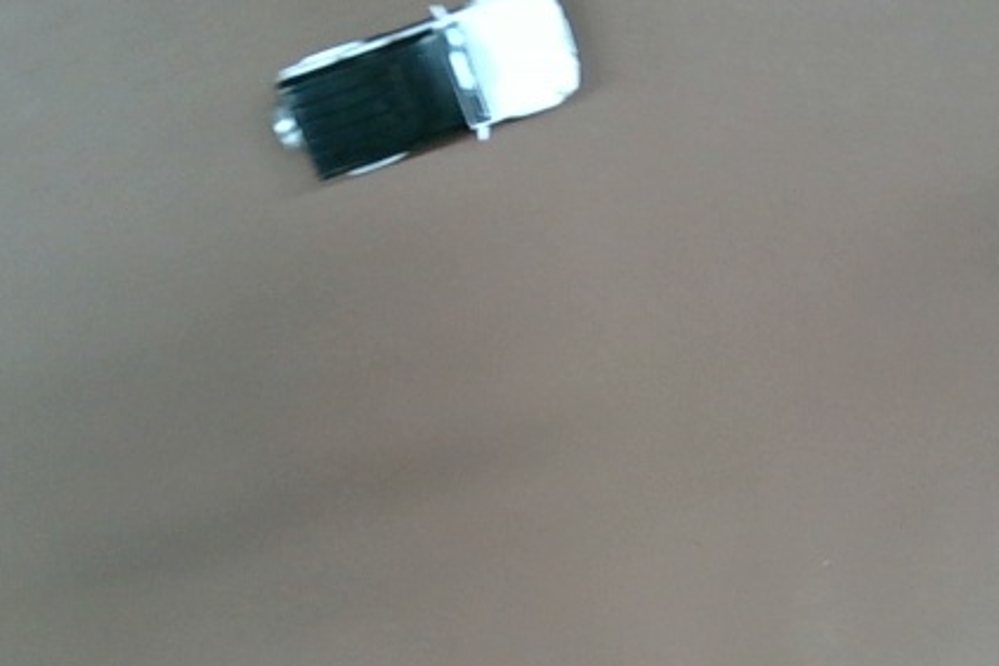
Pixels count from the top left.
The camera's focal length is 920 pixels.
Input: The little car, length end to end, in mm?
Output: 140 mm
